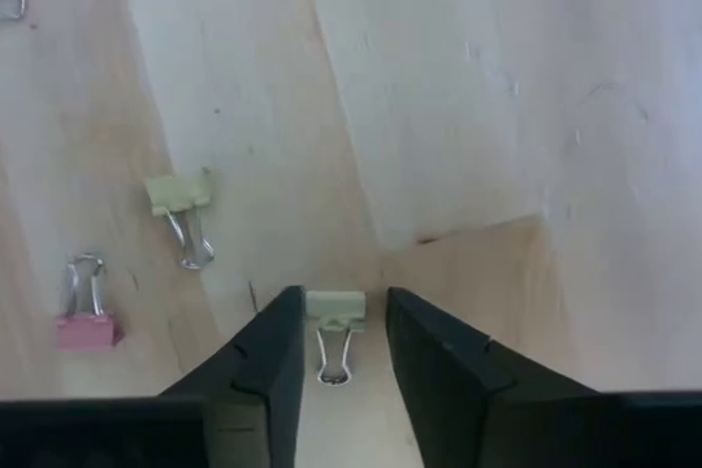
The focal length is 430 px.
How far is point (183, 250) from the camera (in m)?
0.107
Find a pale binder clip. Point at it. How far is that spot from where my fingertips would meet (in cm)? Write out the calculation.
Where the fingertips would meet: pixel (355, 306), depth ≈ 10.9 cm
Pale binder clip: pixel (180, 195), depth ≈ 10.6 cm
Ahead = object depth - fingertip depth = 10.6 - 10.9 = -0.3 cm
Right of the fingertips ≈ -4.4 cm
Down from the fingertips ≈ -2.8 cm
Total distance = √(ahead² + right² + down²) = √((-0.3)² + (-4.4)² + (-2.8)²) = 5.2 cm
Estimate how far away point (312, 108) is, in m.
0.104
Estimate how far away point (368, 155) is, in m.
0.104
